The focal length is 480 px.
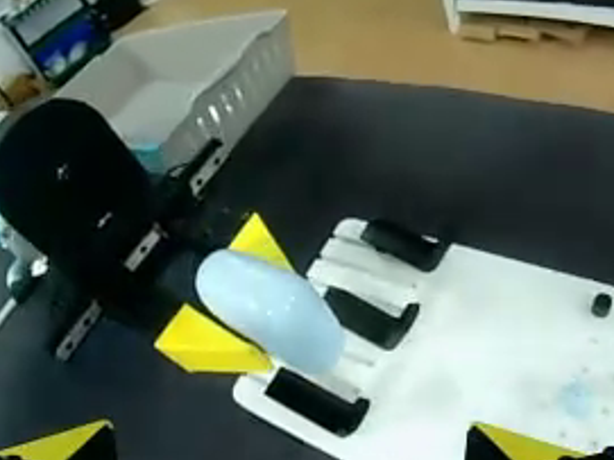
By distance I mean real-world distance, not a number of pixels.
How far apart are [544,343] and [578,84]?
5.212 ft

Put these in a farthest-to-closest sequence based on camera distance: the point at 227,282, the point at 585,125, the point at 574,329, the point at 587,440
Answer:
the point at 585,125 > the point at 574,329 > the point at 587,440 > the point at 227,282

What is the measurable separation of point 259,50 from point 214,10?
3.103 metres

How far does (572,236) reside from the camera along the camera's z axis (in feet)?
0.963

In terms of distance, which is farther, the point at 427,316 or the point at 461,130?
the point at 461,130

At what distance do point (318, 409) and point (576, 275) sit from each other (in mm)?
183

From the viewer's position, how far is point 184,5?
3.583 m

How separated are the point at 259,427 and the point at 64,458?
0.736 feet

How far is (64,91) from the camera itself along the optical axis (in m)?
0.614

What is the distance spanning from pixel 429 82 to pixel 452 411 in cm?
167.6

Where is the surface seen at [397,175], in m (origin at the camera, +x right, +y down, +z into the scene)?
(0.074, -0.045, 0.388)

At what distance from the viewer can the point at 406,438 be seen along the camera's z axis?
0.804 ft

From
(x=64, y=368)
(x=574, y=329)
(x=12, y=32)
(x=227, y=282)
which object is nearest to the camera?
(x=227, y=282)

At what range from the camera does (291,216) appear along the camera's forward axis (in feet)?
1.311

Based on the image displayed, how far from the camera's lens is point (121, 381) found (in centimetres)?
34.6

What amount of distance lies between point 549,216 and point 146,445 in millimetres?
329

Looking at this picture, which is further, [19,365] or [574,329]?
[19,365]

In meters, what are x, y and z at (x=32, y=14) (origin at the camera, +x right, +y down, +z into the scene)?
(-2.400, -1.946, 3.433)

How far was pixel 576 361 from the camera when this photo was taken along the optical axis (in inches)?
9.27

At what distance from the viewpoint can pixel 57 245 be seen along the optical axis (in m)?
0.203

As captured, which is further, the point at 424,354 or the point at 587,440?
the point at 424,354

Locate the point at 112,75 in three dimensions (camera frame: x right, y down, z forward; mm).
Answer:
(-296, -240, 667)

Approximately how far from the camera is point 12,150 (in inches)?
7.16
